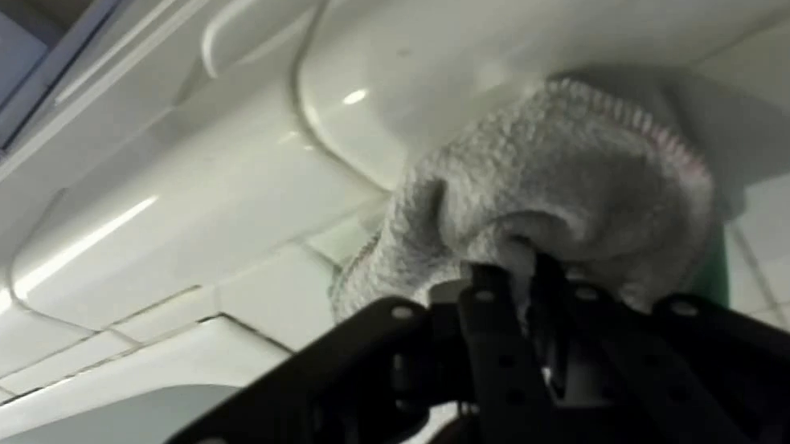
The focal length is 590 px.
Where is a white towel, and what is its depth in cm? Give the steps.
Location: (573, 178)
Endpoints: (387, 203), (714, 188)
Size in pixels = sqrt((714 - 387)^2 + (203 - 188)^2) = 327 px
Actual size ≈ 8.0 cm
Distance = focal length * actual size / size in pixels = 590 * 8.0 / 327 = 14.4 cm
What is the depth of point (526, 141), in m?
0.14
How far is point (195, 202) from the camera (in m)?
0.18
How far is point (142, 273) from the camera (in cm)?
20.6
